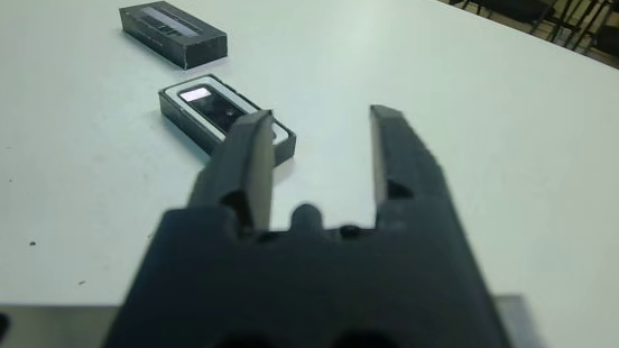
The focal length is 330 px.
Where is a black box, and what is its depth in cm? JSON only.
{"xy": [182, 37], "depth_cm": 32.5}
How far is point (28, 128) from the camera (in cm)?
23.5
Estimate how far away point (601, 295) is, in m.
0.20
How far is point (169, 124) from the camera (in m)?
0.26
